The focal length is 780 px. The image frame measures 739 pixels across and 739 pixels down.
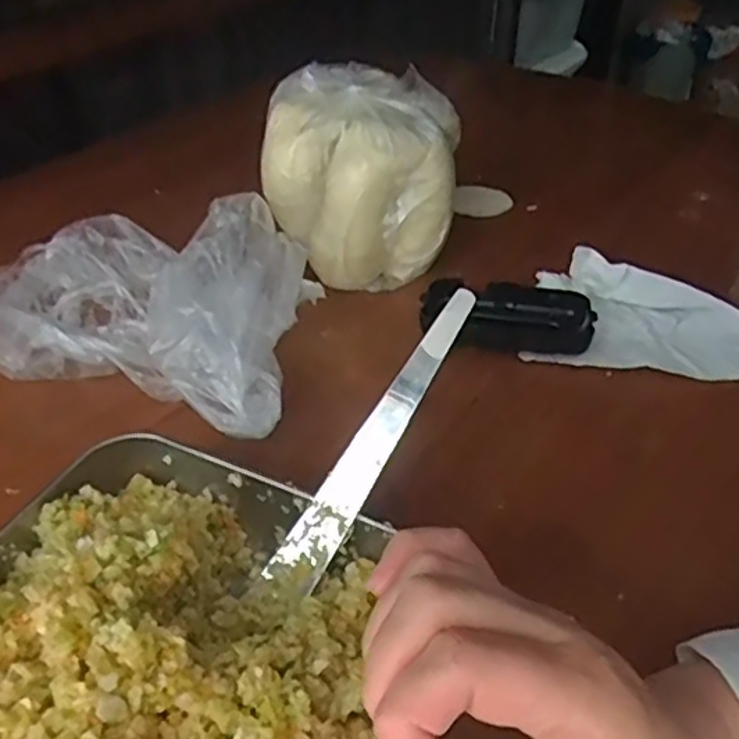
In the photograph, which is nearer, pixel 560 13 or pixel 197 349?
pixel 197 349

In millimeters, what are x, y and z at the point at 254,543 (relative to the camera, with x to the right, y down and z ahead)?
(-57, 87, 390)

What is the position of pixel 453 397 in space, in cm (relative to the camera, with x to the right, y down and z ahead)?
(5.4, 1.8, 49.9)

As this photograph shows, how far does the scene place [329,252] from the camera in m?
0.56

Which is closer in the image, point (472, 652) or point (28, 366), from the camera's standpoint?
point (472, 652)

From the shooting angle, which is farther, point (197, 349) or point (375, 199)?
point (375, 199)

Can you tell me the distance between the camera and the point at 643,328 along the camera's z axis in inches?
20.82

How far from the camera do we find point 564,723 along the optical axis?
20.9 centimetres

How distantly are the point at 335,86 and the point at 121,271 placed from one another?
0.20 metres

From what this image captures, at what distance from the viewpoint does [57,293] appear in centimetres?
53.3

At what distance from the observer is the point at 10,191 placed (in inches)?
31.28

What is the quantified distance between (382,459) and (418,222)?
0.25m

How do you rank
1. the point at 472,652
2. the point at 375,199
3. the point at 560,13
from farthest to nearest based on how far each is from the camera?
the point at 560,13 > the point at 375,199 > the point at 472,652

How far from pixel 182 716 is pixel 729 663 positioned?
0.657ft

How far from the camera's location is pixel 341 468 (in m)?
0.36

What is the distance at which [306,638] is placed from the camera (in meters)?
0.31

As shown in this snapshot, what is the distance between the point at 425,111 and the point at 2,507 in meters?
0.38

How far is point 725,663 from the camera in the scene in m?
0.29

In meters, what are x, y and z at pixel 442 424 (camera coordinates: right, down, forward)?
(0.045, 0.034, 0.487)

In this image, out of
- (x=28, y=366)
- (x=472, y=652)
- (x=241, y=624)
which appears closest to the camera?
(x=472, y=652)

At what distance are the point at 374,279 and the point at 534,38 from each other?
132.4 centimetres

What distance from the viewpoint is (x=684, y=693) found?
278 millimetres

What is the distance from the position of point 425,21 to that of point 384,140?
908 mm
